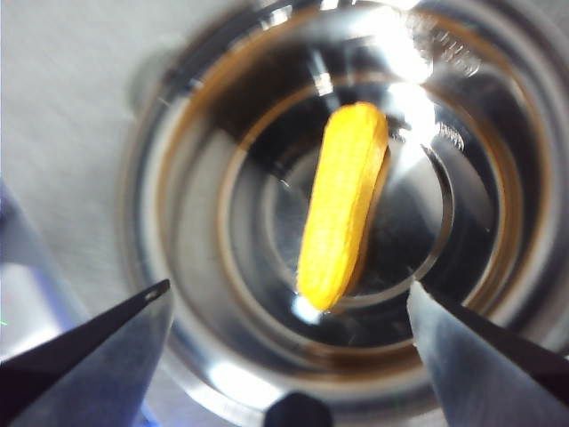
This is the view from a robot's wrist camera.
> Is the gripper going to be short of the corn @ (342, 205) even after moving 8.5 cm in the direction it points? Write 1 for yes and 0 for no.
1
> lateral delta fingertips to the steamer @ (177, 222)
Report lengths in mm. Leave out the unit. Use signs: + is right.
-68
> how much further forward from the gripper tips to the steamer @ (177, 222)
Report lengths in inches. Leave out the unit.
4.2
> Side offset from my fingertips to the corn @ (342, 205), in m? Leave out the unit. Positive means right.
0.031
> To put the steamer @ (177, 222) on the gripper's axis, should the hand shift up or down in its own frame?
down
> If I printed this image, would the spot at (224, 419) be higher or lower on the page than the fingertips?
lower
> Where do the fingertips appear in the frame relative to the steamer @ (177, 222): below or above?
below
